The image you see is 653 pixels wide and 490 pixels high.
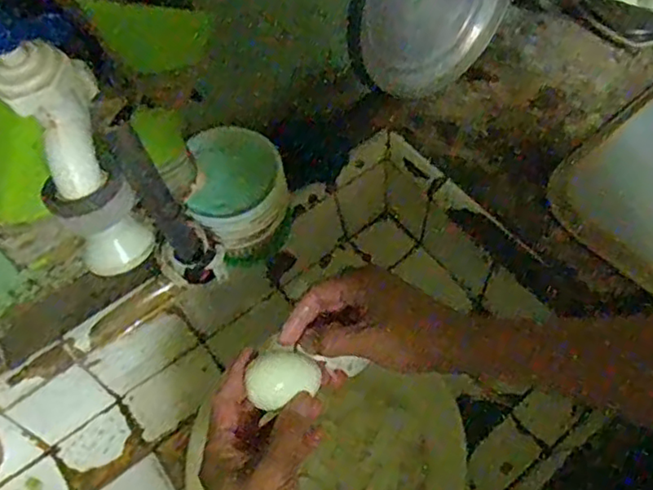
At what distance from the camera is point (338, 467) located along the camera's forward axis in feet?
2.049

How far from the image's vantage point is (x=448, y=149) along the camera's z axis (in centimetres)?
72.5

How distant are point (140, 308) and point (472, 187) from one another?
0.396m

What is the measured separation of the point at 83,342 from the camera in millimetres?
656

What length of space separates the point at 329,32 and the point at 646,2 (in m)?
0.398

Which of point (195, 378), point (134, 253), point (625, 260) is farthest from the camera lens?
point (195, 378)

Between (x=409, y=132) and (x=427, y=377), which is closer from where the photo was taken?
(x=427, y=377)

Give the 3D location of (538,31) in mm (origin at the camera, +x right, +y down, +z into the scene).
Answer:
(287, -290, 791)

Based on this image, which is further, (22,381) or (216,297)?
(216,297)

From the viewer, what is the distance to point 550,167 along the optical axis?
2.287 feet

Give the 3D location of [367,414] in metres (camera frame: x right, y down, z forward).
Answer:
(0.044, 0.176, 0.641)

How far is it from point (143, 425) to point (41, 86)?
19.78 inches

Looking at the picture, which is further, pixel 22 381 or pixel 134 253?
pixel 22 381

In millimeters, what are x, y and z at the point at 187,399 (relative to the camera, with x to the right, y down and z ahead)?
(-156, 175, 718)

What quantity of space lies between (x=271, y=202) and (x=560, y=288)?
31.6 centimetres

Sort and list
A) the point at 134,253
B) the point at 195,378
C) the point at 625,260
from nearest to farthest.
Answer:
the point at 134,253 → the point at 625,260 → the point at 195,378

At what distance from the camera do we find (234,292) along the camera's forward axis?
75.1cm

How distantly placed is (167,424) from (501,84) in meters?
0.570

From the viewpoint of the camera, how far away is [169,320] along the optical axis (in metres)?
0.704

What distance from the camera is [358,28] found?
711mm

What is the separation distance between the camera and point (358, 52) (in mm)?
719

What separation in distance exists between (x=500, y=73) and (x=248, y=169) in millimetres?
357

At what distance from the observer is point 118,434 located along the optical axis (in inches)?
27.30
